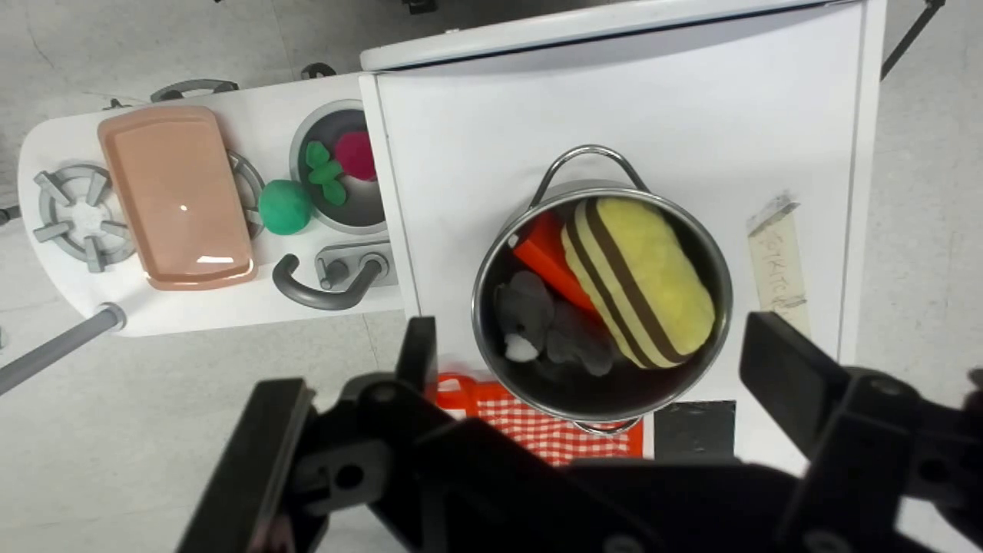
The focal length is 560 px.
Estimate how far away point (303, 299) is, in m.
0.569
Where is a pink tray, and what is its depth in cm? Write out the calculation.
Pixel: (177, 200)
Edges: (151, 107), (206, 288)
Span in the image = sqrt((206 - 151)**2 + (288 - 107)**2) = 189 px
Real span ~ 22.1 cm
Distance from the camera = focal length * real span / span in the image = 560 * 22.1 / 189 = 65.5 cm
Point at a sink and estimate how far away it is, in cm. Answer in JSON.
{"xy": [338, 219], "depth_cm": 70.0}
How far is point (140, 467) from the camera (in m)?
1.435
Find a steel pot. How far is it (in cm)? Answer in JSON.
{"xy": [591, 395], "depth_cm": 29.4}
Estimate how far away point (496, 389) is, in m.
0.338
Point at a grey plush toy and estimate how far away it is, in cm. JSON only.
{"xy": [530, 315], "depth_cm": 29.3}
